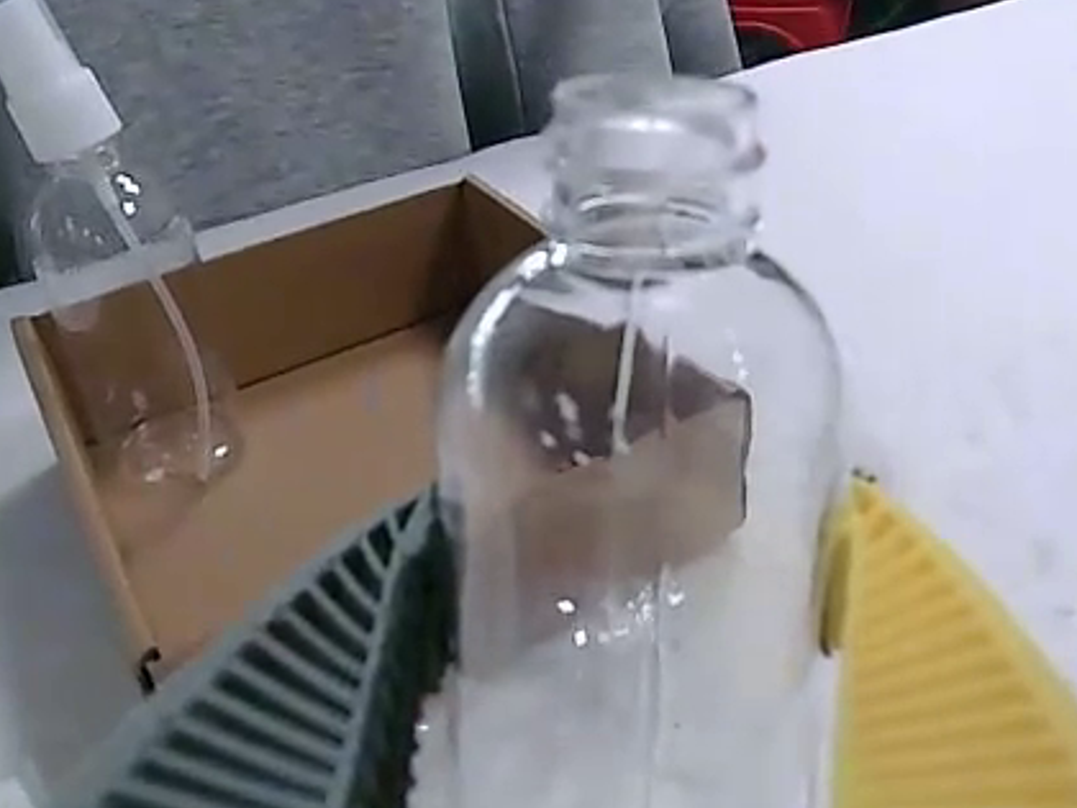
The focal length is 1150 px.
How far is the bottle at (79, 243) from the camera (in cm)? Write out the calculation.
Real size ≈ 4.6 cm
Edges: (27, 265), (172, 207)
Apparent size = √((172 - 27)² + (265 - 207)²) = 156 px
Depth = focal length × real size / apparent size = 1150 × 4.6 / 156 = 33.9 cm
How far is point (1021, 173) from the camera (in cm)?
54.8
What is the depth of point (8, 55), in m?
0.314
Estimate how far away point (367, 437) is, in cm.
40.9
